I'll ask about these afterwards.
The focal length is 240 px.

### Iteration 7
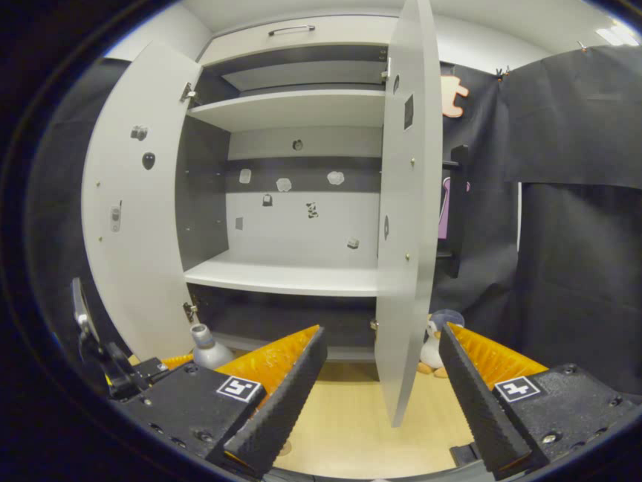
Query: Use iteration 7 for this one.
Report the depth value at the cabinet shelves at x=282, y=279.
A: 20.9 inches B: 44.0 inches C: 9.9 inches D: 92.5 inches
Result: A

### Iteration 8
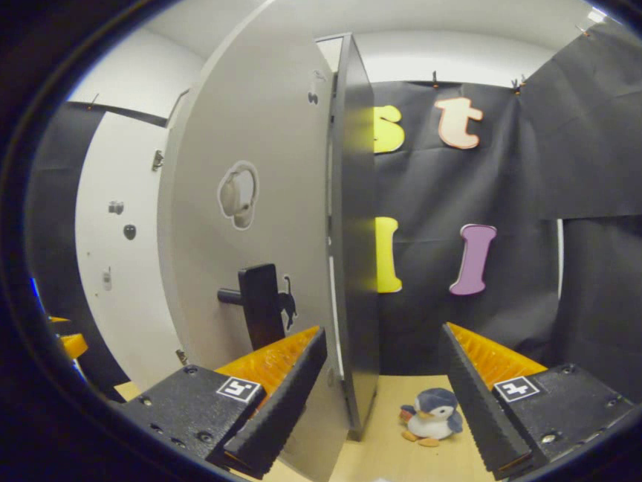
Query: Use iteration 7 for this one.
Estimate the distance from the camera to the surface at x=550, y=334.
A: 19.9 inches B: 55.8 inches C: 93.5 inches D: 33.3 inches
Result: A
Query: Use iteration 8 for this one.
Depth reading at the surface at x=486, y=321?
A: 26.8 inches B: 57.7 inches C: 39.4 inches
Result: A
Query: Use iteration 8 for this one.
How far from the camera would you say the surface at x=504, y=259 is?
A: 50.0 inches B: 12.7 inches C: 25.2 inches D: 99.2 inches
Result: C
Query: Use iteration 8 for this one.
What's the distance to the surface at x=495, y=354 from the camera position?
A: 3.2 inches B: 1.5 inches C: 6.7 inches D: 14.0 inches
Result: A
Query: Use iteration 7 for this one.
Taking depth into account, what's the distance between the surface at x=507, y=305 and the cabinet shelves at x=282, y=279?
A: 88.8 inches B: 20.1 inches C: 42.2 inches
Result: C
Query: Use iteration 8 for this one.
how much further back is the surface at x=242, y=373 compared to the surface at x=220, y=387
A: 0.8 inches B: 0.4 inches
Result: A
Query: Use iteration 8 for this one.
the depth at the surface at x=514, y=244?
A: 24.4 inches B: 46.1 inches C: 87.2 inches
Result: A
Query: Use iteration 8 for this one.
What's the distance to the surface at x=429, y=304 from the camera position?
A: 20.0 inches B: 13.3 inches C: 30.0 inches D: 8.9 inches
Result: C
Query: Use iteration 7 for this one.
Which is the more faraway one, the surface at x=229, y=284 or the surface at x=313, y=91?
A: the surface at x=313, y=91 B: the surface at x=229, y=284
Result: B
